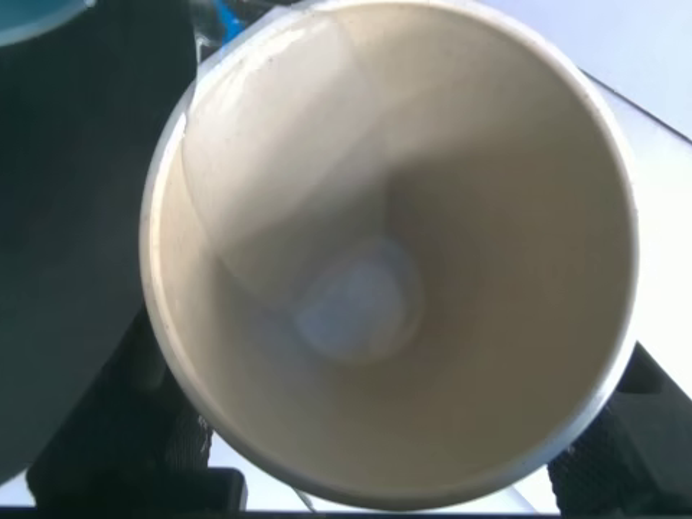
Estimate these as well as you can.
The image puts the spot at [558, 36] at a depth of 346 mm.
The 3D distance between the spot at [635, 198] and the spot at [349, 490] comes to 60 mm.
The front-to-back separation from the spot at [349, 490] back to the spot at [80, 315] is 159 mm.
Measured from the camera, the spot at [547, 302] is 89 mm away.
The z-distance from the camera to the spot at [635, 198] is 71 mm.
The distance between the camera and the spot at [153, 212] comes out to 67 mm.
